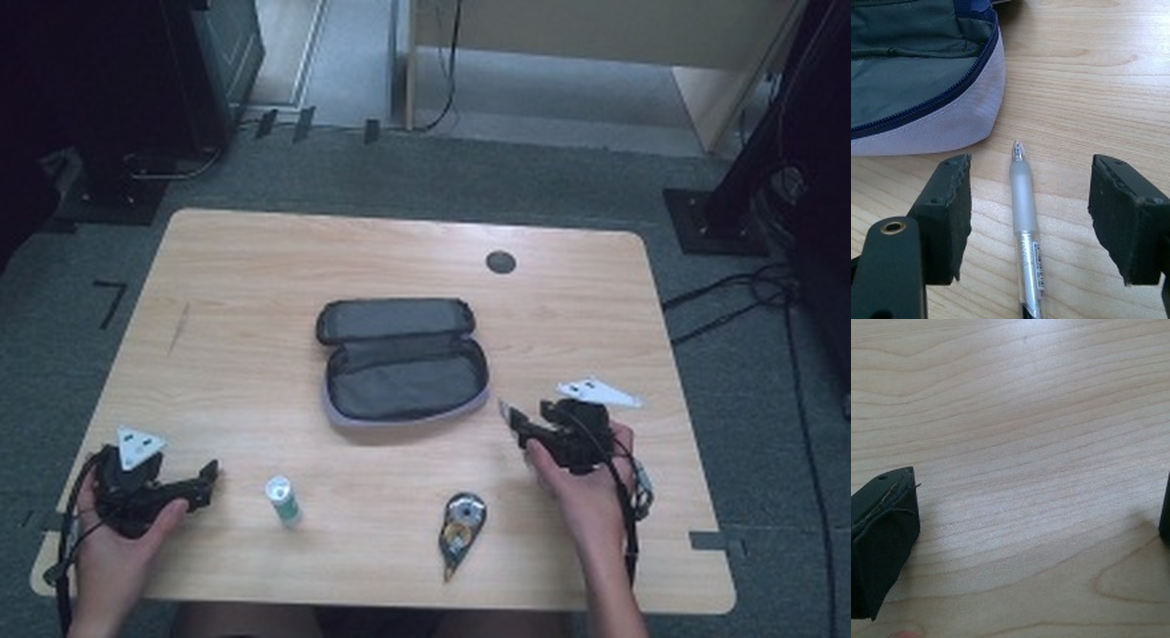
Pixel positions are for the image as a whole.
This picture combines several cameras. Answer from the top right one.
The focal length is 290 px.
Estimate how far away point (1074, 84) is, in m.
0.189
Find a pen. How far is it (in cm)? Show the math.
Location: (1024, 220)
Edges: (1013, 231), (1037, 229)
Size in pixels = √((1037 - 1013)² + (231 - 229)²) = 24 px
True size ≈ 1.2 cm
Distance from the camera = focal length · true size / size in pixels = 290 · 1.2 / 24 = 14.5 cm
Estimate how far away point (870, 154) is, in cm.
15.7
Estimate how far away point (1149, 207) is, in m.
0.068
